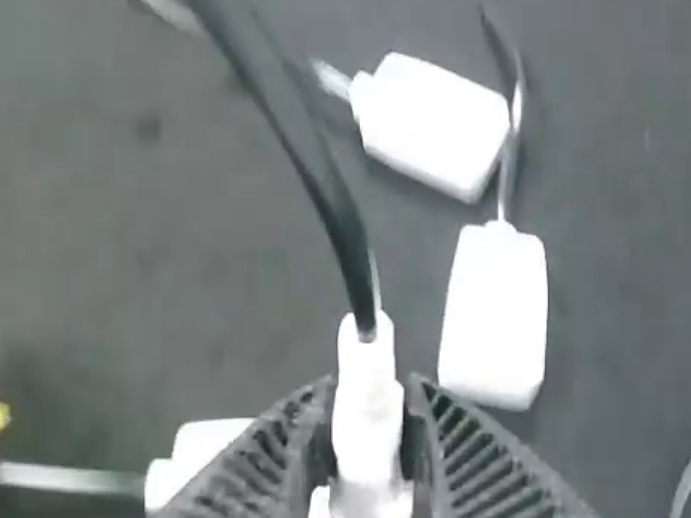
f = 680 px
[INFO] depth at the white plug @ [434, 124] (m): 0.252
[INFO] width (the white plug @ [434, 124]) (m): 0.042
